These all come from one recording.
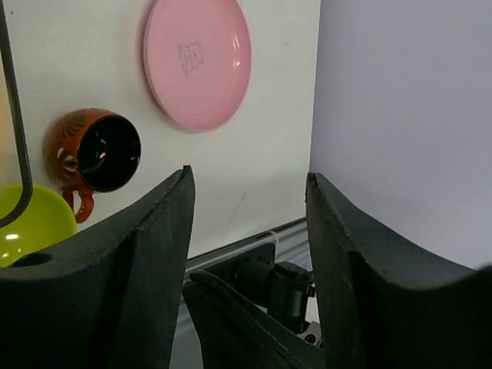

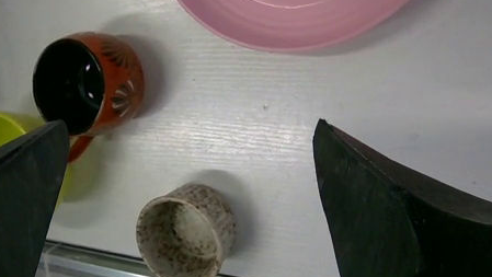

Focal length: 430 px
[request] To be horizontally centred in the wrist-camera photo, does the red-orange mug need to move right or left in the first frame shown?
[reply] right
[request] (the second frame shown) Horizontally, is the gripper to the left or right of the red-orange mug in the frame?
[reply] right
